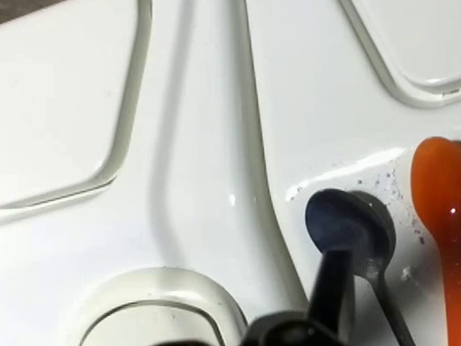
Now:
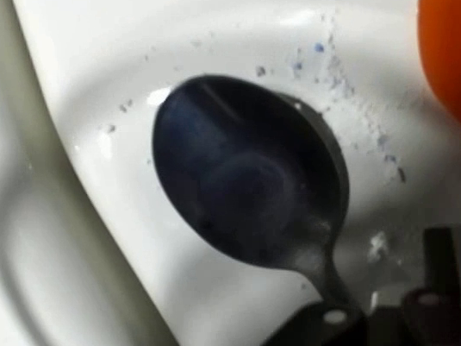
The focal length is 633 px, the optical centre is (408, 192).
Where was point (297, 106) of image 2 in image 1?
[370, 204]
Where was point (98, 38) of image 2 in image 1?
[293, 153]
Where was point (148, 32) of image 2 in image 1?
[314, 154]
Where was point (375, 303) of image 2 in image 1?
[403, 301]
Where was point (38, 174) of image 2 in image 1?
[259, 212]
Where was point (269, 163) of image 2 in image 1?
[354, 228]
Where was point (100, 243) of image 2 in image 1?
[280, 247]
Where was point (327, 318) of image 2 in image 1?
on the gripper
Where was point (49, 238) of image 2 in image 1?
[259, 241]
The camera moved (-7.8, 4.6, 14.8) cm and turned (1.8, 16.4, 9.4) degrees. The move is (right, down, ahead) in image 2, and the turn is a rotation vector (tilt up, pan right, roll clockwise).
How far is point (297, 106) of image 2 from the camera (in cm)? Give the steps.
In image 1: (370, 204)
Lens distortion: small
With the camera's turn undone = (370, 204) rotated by (-1.8, -16.4, -9.4) degrees = (185, 247)
Shift in y = 247 − 106 = 141 px
Pixels from centre = 247 − 192 = 55 px
Depth = (focal length × move down − pixels from centre × move ahead) / shift = (633 × 4.6 − 55 × 14.8) / 141 = (2911.8 − 814) / 141 = 2097.8 / 141 = 14.9 cm
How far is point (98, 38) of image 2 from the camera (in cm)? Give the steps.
In image 1: (293, 153)
Lens distortion: small
With the camera's turn undone = (293, 153) rotated by (-1.8, -16.4, -9.4) degrees = (87, 207)
Shift in y = 207 − 38 = 169 px
Pixels from centre = 207 − 192 = 15 px
Depth = (focal length × move down − pixels from centre × move ahead) / shift = (633 × 4.6 − 15 × 14.8) / 169 = (2911.8 − 222) / 169 = 2689.8 / 169 = 15.9 cm
